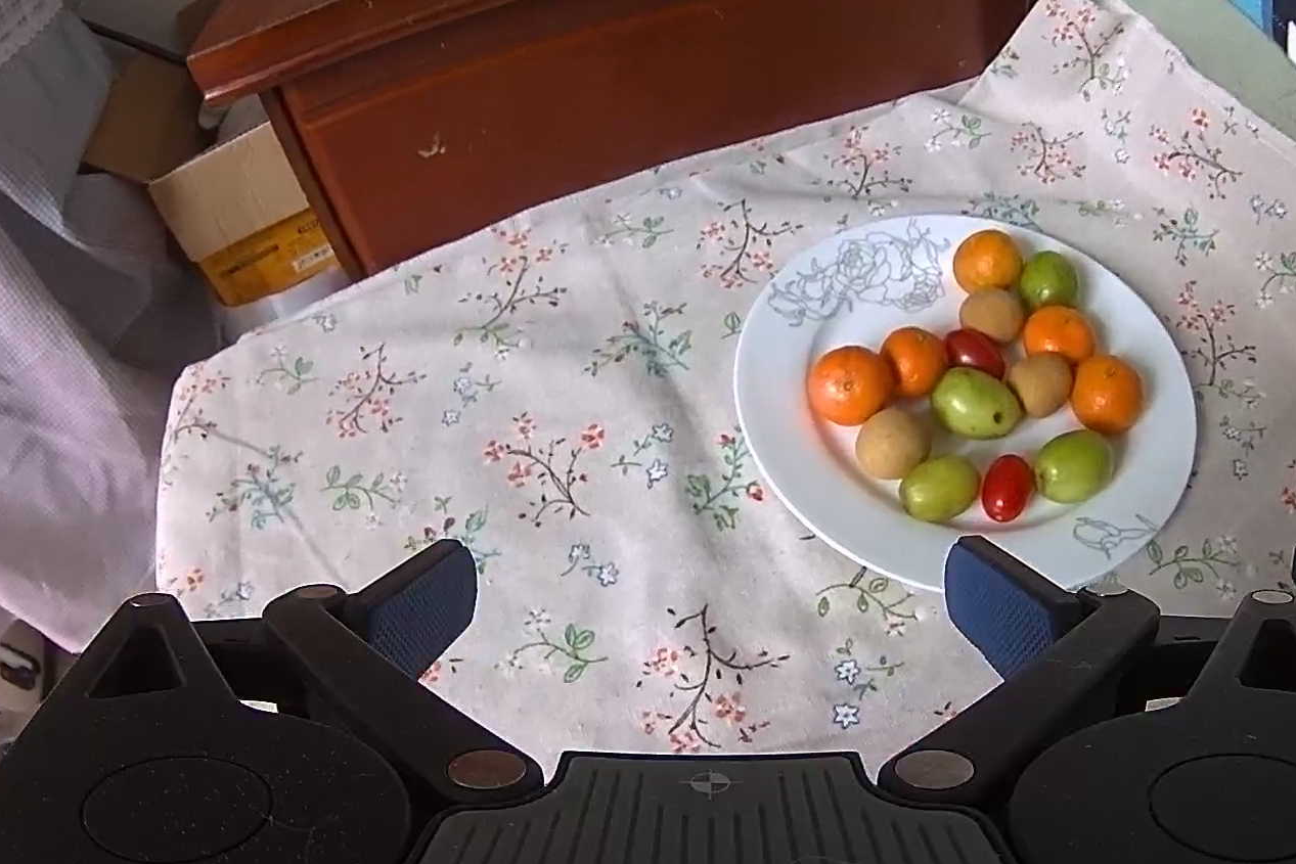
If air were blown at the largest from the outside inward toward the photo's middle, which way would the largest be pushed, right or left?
left
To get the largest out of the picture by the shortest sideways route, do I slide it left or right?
right
